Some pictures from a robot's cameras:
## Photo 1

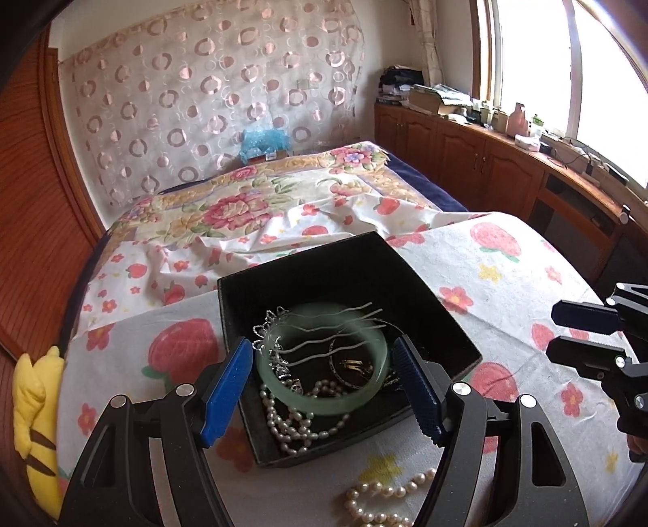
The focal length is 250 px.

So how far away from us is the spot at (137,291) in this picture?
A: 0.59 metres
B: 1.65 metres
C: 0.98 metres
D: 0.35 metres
A
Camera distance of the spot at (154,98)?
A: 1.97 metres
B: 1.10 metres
B
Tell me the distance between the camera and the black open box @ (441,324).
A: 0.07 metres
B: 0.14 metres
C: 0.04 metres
B
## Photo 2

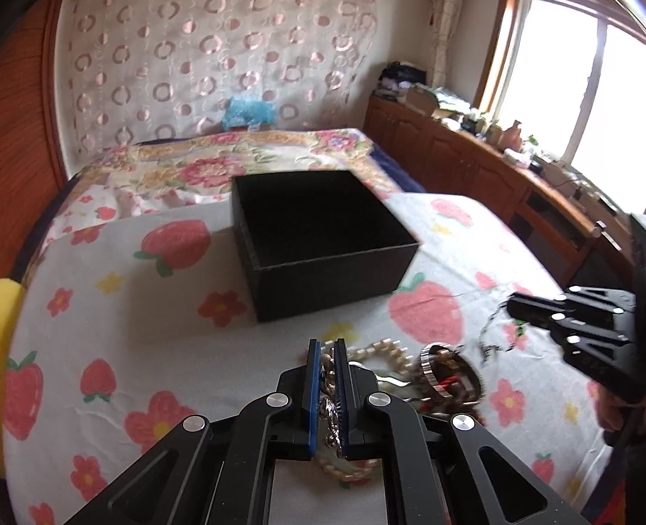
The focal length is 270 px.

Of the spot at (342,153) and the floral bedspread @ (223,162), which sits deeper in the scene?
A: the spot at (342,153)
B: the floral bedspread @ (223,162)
A
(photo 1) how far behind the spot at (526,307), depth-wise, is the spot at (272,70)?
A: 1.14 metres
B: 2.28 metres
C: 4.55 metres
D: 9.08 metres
A
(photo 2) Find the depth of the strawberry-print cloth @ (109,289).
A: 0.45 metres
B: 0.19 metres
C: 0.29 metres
B
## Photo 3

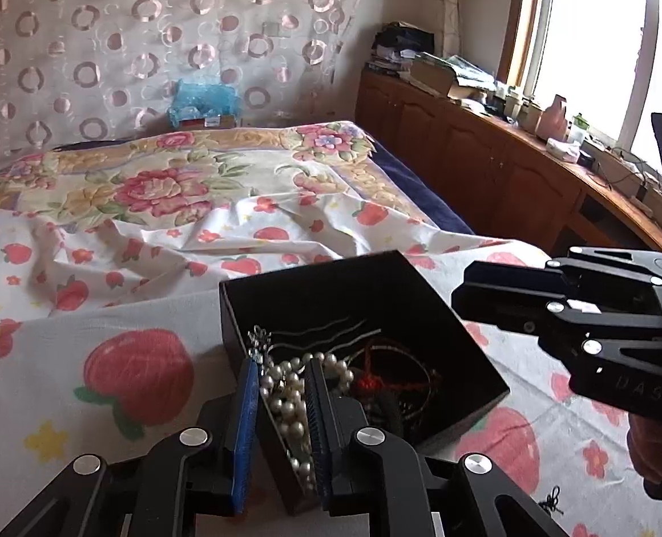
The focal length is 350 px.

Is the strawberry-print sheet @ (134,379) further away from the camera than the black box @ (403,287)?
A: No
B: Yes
A
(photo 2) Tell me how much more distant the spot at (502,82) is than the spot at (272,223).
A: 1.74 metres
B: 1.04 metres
B
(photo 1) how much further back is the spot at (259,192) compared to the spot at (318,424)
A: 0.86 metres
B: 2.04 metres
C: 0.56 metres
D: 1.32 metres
A
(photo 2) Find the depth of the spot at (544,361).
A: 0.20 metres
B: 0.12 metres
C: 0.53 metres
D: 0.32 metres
A
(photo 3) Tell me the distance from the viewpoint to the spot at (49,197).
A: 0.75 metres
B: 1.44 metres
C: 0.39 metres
A
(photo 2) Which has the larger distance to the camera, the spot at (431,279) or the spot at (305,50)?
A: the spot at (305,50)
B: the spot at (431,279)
A
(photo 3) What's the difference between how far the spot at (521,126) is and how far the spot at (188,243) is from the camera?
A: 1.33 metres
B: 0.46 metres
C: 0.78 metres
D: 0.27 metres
C
